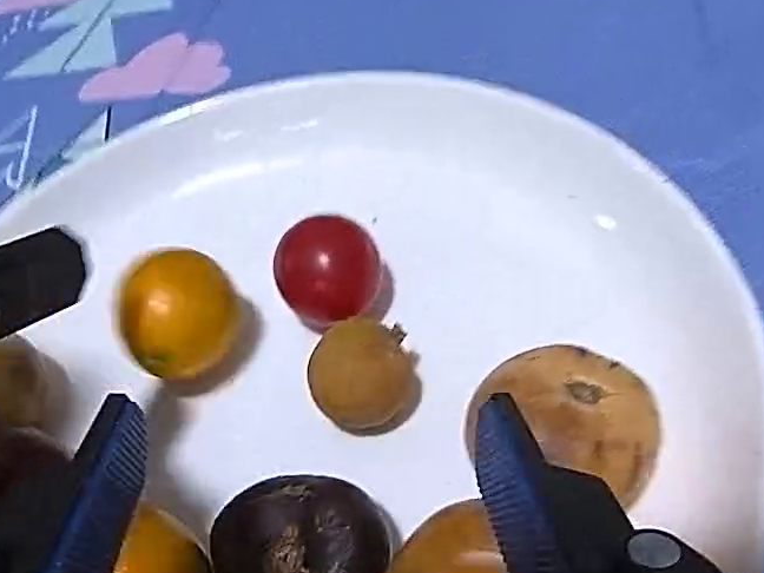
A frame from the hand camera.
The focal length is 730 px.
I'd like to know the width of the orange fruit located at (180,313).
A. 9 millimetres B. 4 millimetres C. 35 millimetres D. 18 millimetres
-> C
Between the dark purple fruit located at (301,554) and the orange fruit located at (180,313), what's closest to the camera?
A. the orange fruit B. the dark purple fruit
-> B
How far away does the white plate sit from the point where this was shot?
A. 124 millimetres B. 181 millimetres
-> B
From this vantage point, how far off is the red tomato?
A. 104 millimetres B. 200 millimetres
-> B
